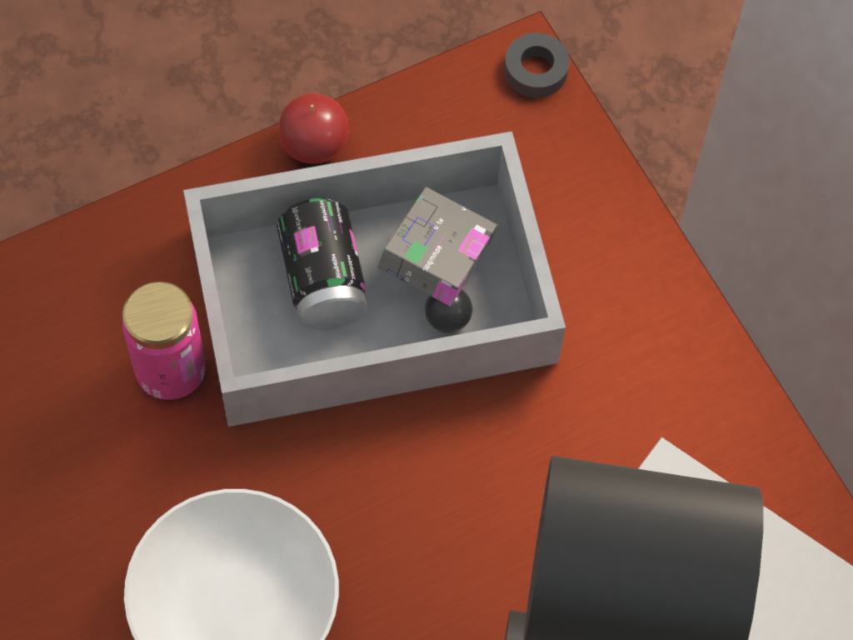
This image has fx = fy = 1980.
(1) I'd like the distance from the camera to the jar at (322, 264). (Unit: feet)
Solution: 5.7
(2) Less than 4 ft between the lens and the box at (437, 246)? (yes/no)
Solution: no
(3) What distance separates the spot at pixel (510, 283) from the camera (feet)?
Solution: 5.9
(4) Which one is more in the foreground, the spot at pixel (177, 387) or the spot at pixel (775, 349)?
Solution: spot at pixel (177, 387)
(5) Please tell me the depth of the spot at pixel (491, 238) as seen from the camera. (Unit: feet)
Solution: 5.9
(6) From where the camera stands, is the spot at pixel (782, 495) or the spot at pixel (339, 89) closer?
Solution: spot at pixel (782, 495)
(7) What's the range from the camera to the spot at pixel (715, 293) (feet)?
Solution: 5.9
